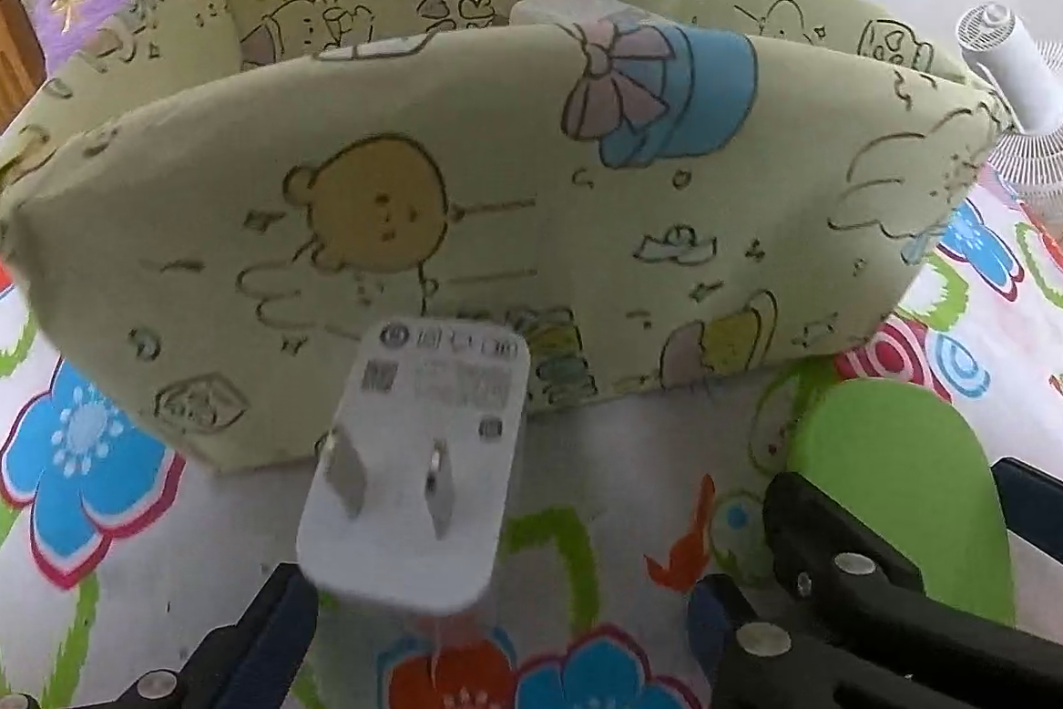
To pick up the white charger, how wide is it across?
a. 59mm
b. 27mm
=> b.
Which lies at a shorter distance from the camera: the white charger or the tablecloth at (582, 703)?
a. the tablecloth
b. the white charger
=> b.
